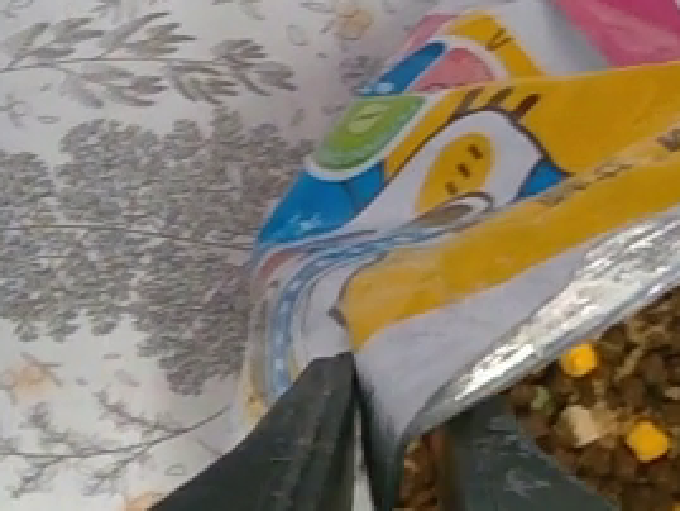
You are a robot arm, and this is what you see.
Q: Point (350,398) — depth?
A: Approximately 12.8 cm
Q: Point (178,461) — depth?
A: Approximately 41.0 cm
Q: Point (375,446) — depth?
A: Approximately 12.3 cm
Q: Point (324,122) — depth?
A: Approximately 42.3 cm
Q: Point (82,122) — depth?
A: Approximately 41.1 cm
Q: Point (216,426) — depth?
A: Approximately 41.3 cm
